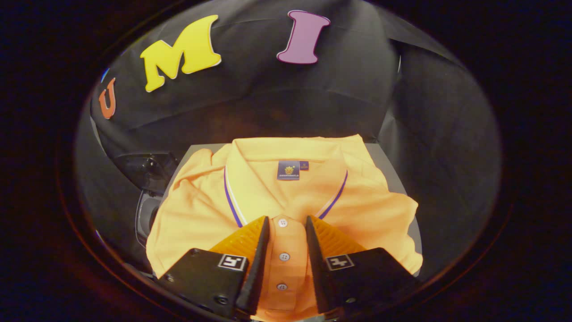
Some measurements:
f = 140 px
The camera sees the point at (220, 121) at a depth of 53 centimetres.
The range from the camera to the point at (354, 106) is 47 centimetres.
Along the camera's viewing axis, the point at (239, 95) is 45 centimetres out.
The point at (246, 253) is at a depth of 7 centimetres.
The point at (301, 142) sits 20 centimetres from the camera.
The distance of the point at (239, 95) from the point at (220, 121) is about 16 centimetres.
